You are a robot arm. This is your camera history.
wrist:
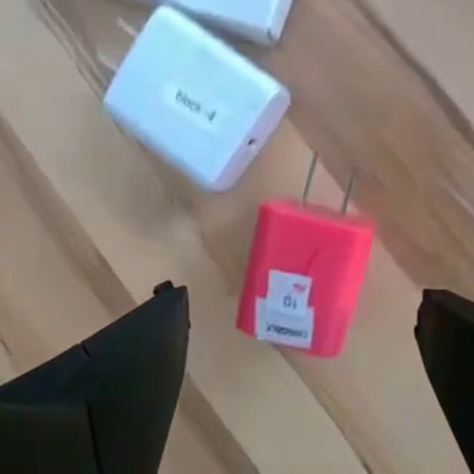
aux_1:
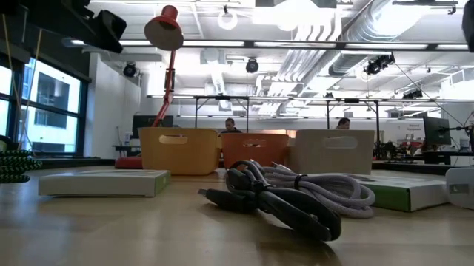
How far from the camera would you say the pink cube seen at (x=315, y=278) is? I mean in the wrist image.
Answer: 12.3 centimetres
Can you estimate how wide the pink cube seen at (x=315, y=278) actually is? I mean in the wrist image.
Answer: 3.2 centimetres
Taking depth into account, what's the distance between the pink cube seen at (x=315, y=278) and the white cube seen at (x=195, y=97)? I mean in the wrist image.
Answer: 6.1 centimetres
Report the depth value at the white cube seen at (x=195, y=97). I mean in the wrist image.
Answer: 12.9 centimetres
